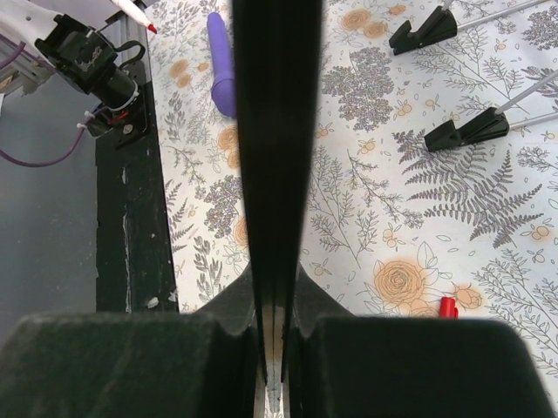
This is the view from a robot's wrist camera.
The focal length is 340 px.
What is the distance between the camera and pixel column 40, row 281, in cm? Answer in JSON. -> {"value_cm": 50.4}
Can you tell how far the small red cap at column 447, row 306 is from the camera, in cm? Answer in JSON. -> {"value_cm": 27.9}
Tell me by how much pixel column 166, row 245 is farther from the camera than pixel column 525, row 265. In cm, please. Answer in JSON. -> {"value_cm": 15.9}
